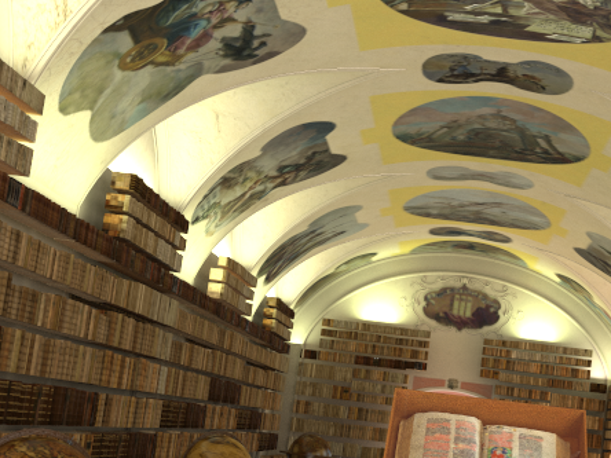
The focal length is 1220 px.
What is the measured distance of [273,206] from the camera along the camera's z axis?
28470 mm

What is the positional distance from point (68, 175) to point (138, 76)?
1.60 m

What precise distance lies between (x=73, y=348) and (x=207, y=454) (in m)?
2.43

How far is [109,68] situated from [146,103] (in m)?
1.74

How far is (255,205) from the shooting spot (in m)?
25.0

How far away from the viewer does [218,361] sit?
25.3 meters

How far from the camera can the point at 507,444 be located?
293 inches

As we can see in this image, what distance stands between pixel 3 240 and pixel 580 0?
306 inches

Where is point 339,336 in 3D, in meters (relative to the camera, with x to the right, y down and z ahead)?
(1.05, 3.32, 37.78)

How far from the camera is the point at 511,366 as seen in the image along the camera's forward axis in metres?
37.0

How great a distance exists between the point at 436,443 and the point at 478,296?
3126 cm

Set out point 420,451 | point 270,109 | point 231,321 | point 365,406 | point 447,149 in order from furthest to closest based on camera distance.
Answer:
1. point 365,406
2. point 231,321
3. point 447,149
4. point 270,109
5. point 420,451

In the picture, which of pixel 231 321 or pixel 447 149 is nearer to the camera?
pixel 447 149

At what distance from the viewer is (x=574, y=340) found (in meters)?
37.8

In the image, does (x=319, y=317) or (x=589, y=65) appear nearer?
(x=589, y=65)

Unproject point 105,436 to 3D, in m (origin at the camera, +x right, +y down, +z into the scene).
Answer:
(-2.79, 2.92, 17.46)

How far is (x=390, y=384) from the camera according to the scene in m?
38.2

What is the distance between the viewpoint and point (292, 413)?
38315 mm

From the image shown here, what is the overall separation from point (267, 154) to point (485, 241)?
14.8 m

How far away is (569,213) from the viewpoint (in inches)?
1113

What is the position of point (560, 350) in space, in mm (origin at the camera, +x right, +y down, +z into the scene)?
(7856, 3732, 36959)

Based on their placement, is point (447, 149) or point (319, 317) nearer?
point (447, 149)

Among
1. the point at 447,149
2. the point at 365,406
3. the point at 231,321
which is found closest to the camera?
the point at 447,149
